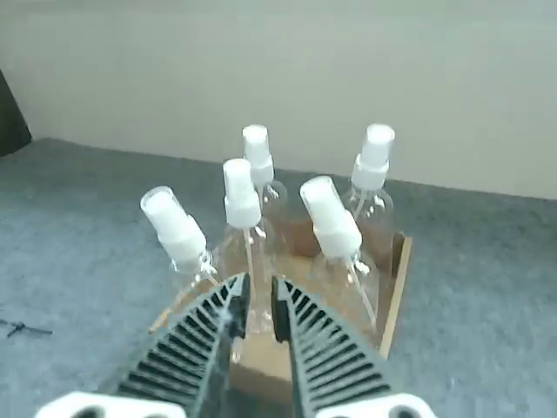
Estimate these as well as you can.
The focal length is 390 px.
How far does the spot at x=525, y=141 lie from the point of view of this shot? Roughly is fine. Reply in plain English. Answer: Along the camera's viewing axis, the spot at x=525, y=141 is 40 cm out.
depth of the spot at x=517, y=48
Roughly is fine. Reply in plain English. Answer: The spot at x=517, y=48 lies at roughly 36 cm from the camera.
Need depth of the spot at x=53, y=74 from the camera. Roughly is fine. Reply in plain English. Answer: The picture puts the spot at x=53, y=74 at a depth of 60 cm.
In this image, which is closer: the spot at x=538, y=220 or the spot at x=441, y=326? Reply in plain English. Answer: Looking at the spot at x=538, y=220 and the spot at x=441, y=326, the camera sits closer to the spot at x=441, y=326.
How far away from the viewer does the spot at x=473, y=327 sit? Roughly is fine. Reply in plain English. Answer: The z-distance from the camera to the spot at x=473, y=327 is 29 cm.
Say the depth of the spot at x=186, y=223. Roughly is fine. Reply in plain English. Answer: The estimated depth of the spot at x=186, y=223 from the camera is 22 cm.
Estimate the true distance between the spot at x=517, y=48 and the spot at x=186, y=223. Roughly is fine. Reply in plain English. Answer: The spot at x=186, y=223 lies at a distance from the spot at x=517, y=48 of about 34 cm.
